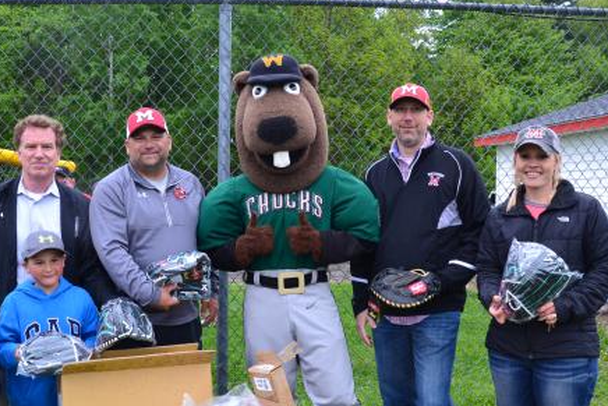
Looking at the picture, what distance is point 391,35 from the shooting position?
18.4ft

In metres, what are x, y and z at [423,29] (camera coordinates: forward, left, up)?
(7.25, -1.18, 1.72)

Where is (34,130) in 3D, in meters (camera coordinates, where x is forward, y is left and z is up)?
(3.19, 1.23, 0.33)

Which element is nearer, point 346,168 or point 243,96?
point 243,96

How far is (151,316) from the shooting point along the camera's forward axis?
3.29 meters

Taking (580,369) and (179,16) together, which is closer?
(580,369)

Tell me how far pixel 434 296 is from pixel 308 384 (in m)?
0.70

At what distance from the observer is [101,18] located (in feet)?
18.7

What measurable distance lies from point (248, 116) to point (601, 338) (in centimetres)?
622

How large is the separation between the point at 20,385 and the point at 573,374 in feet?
7.75

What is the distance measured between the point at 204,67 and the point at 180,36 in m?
0.43

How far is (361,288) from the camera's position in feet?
11.5

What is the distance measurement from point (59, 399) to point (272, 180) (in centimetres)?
135

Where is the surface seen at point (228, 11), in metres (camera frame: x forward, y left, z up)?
(3.73, 0.40, 1.00)

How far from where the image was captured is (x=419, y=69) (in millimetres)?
5276

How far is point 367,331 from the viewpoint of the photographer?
3607mm

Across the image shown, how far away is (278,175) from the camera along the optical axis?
130 inches

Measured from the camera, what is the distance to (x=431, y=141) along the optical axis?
3449 mm

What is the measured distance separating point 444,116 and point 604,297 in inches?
159

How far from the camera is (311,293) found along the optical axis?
327 cm

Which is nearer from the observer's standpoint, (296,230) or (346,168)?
(296,230)
